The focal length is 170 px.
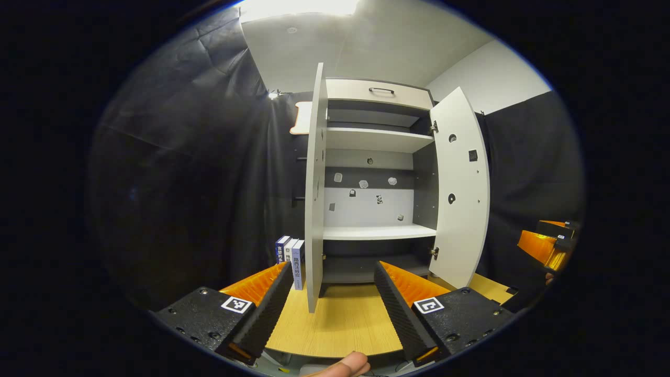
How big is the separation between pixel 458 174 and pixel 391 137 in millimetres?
325

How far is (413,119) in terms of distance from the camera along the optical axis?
2.394ft

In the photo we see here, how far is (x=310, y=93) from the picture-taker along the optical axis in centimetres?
104.7

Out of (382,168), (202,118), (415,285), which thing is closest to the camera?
(415,285)

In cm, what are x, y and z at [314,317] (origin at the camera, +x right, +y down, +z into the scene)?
(-7.6, 55.4, 46.7)

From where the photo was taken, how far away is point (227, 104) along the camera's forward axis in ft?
1.65

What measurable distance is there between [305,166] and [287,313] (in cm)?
91.6

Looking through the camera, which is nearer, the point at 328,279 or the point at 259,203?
the point at 328,279

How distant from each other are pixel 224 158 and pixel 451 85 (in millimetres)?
2424

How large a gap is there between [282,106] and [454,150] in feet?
3.71

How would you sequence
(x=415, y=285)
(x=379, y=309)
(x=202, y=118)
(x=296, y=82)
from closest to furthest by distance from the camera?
(x=415, y=285)
(x=202, y=118)
(x=379, y=309)
(x=296, y=82)

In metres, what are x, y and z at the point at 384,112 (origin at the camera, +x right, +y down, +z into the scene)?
(0.237, -0.420, 0.683)

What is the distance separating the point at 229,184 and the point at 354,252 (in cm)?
75.0

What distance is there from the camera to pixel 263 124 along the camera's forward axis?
954 millimetres

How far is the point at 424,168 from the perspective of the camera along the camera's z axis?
71.1 cm

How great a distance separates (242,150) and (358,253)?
2.874 feet

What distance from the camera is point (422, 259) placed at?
671 mm

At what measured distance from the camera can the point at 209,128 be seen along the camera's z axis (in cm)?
44.1

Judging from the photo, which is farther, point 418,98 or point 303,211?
point 303,211

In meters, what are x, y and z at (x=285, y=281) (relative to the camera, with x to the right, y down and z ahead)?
(-0.042, 0.088, 0.120)

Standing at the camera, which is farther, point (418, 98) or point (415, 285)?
point (418, 98)

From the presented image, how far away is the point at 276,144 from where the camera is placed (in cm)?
102.7

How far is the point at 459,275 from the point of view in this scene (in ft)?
1.21
